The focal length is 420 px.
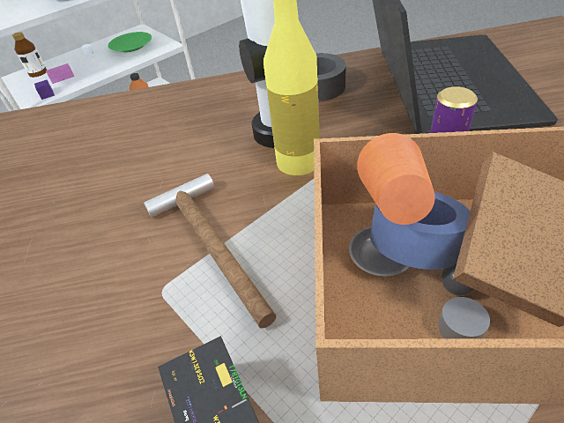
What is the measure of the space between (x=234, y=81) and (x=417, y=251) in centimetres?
63.8

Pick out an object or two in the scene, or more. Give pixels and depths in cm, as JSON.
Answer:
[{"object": "cylinder", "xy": [463, 319], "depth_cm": 46.6}, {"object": "laptop", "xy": [459, 69], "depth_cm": 87.4}, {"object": "hammer", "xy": [213, 244], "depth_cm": 58.4}]

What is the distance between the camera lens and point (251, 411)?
381 millimetres

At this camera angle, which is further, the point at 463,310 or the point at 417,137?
the point at 417,137

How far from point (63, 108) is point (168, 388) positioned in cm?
76.5

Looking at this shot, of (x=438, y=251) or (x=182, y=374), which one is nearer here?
(x=182, y=374)

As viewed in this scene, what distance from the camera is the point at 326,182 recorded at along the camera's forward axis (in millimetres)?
618

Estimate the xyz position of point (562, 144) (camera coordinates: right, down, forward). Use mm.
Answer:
(364, -87, 551)

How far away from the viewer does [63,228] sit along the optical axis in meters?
0.67

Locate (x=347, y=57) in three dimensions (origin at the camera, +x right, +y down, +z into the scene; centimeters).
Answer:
(15.2, -35.6, 98.3)

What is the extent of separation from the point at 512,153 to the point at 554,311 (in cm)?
23.3

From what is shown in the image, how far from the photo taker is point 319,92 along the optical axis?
2.782 ft

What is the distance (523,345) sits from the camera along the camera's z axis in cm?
34.8

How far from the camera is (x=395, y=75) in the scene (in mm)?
848

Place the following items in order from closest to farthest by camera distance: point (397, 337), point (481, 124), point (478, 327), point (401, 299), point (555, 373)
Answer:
point (555, 373) → point (478, 327) → point (397, 337) → point (401, 299) → point (481, 124)

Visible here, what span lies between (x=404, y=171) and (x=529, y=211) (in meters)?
0.16

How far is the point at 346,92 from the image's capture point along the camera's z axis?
87.5 cm

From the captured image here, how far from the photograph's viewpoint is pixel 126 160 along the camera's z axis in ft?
2.57
